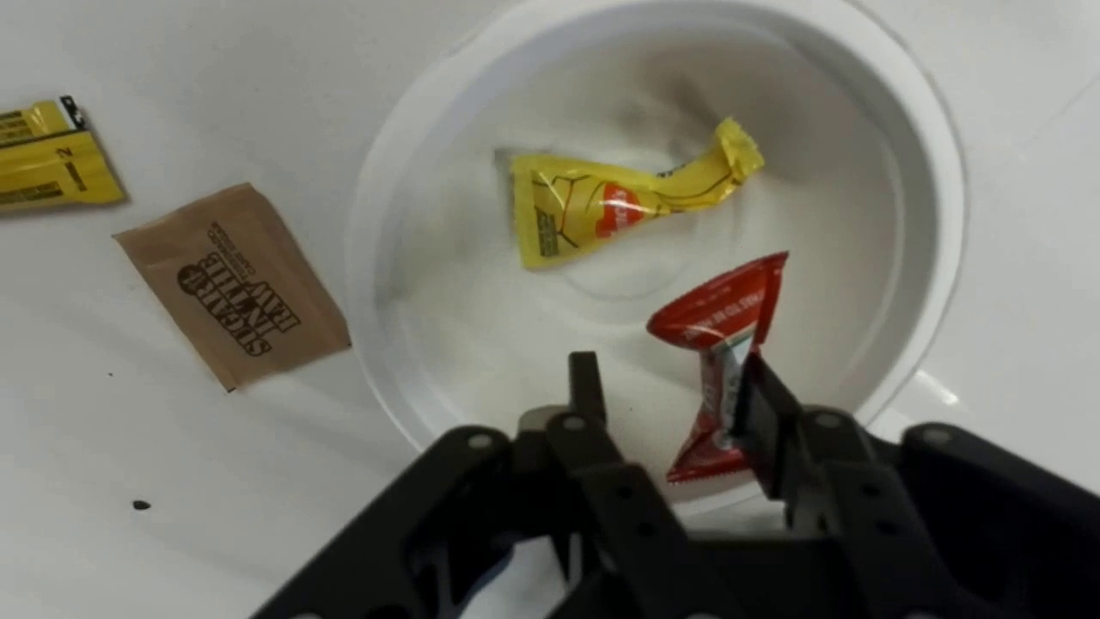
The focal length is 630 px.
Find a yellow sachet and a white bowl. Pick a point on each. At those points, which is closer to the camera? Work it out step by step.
Yellow sachet: pixel (593, 207), depth ≈ 18.2 cm
White bowl: pixel (941, 172), depth ≈ 14.4 cm
Comparison: 14.4 < 18.2
Closer to the camera: white bowl
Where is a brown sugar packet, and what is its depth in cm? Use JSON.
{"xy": [241, 291], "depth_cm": 20.3}
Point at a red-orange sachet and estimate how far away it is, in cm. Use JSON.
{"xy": [718, 318], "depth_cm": 15.2}
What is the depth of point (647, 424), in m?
0.22
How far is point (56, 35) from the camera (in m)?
0.17
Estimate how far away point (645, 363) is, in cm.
22.5
